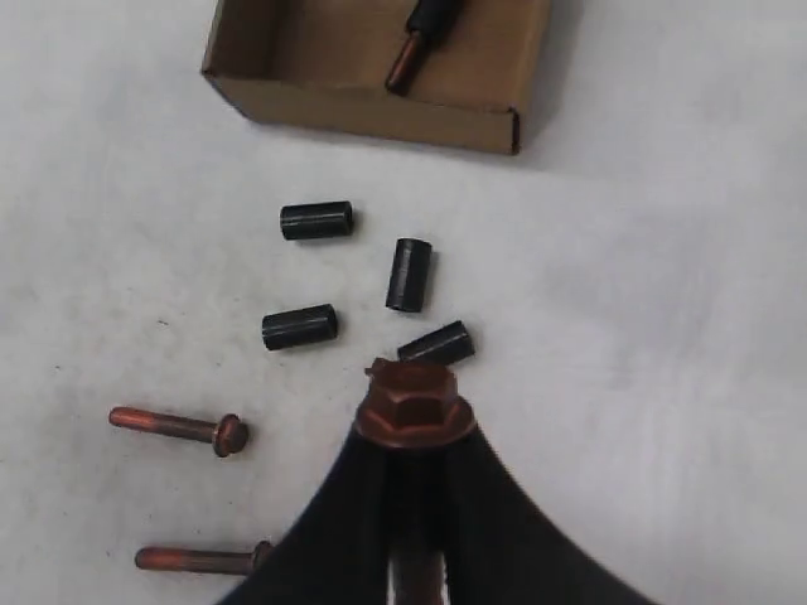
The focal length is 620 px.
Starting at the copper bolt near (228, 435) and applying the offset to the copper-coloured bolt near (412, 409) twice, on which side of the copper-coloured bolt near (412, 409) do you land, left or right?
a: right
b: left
a
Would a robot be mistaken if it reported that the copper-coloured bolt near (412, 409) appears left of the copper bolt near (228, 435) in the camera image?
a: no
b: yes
b
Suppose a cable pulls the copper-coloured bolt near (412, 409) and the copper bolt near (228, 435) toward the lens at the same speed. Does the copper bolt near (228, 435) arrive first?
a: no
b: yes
a
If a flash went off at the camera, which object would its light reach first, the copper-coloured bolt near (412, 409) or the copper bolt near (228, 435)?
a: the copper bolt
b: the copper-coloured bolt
b
